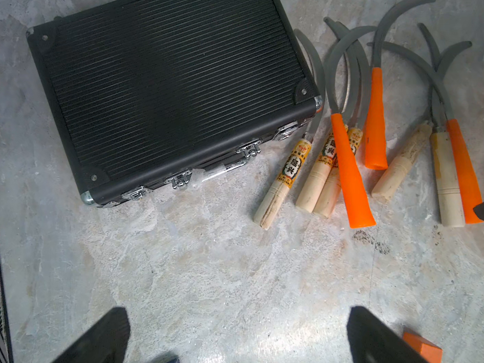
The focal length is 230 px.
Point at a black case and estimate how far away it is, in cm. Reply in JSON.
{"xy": [169, 82], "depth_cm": 26.6}
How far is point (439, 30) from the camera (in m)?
0.371
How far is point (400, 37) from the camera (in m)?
0.365
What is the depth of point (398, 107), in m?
0.351
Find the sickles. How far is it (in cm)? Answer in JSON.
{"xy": [354, 174], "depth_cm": 28.8}
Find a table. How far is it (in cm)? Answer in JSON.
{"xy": [232, 277], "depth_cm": 30.9}
